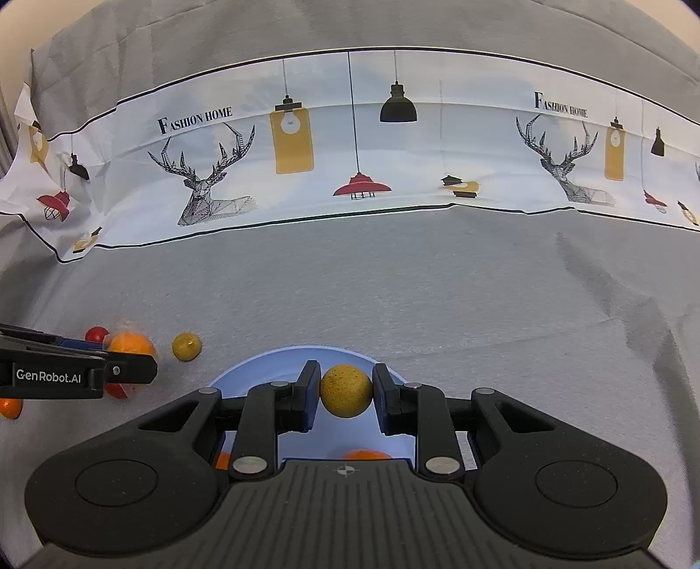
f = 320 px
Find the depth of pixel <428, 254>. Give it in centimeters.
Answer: 36.1 centimeters.
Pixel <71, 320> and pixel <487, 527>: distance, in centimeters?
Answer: 47.9 centimeters.
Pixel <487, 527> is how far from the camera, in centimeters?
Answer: 4.0 centimeters.
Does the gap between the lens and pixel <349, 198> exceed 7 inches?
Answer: Yes.
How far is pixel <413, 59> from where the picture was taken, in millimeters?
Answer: 398 millimeters.
